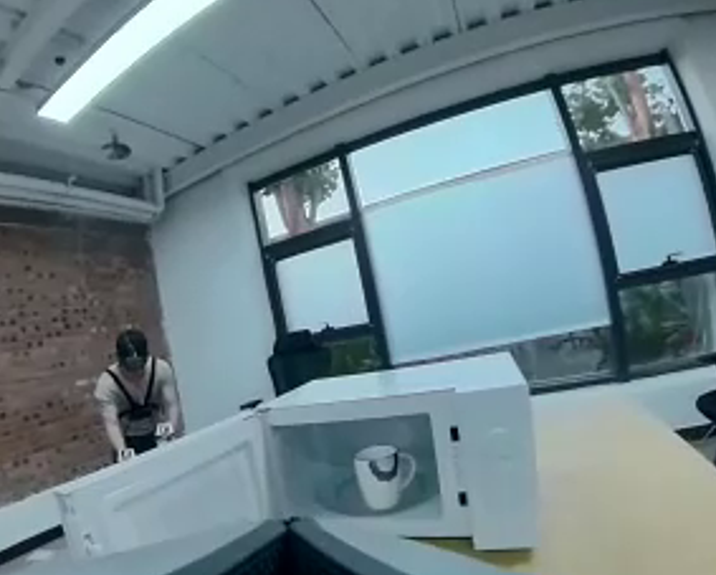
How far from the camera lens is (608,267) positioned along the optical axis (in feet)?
7.936

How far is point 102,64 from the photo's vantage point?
1.447 m

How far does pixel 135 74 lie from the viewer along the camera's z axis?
2.047 meters

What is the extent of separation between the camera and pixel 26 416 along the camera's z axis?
78.94 inches

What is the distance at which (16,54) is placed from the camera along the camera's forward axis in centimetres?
127.0

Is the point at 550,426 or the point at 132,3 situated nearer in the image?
the point at 550,426

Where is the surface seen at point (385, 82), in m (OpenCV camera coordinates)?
(0.225, -1.466, 2.653)

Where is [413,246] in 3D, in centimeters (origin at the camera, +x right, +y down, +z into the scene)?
(41.9, -30.7, 291.8)

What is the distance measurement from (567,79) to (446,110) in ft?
2.988

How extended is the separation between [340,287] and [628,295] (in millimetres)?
2105

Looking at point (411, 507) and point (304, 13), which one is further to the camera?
point (304, 13)

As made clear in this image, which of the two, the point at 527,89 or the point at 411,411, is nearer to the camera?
the point at 411,411

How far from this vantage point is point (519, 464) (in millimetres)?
466

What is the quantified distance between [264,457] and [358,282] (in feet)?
8.260

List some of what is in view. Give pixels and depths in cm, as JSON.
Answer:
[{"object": "cup", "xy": [380, 472], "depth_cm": 57.4}]

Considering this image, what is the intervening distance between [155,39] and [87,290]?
222.4 centimetres

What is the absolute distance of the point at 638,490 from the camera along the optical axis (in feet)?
1.759

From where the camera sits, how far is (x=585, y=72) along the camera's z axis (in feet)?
8.160
